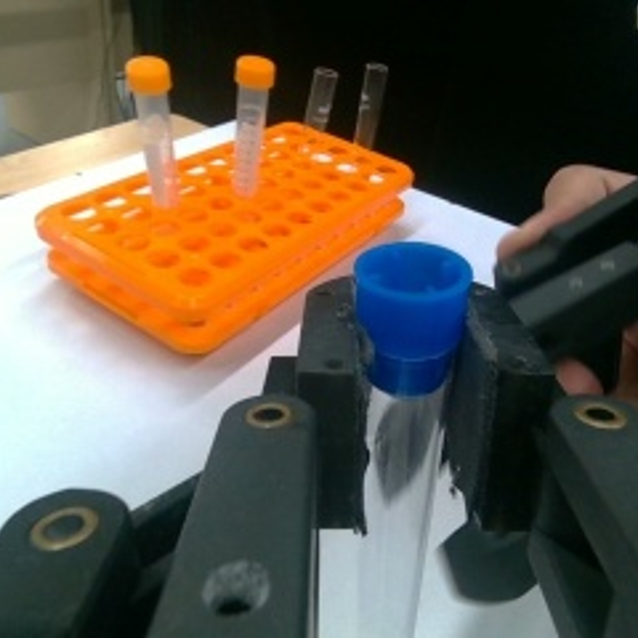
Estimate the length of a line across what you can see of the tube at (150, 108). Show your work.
Real span ~ 8.2 cm
Opposite edges: (146, 56), (158, 204)
Span in pixels = sqrt((158 - 146)**2 + (204 - 56)**2) = 148 px
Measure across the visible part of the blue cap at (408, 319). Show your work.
Real span ~ 1.7 cm
Opposite edges: (357, 319), (463, 319)
Span in pixels = 463 - 357 = 106 px
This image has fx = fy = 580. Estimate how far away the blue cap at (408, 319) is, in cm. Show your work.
Depth = focal length * real span / span in pixels = 580 * 1.7 / 106 = 9.3 cm
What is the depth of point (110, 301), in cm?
31.5
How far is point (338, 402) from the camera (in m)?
0.08
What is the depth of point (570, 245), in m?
0.16
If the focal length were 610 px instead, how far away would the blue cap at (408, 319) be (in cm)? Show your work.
Depth = focal length * real span / span in pixels = 610 * 1.7 / 106 = 9.8 cm
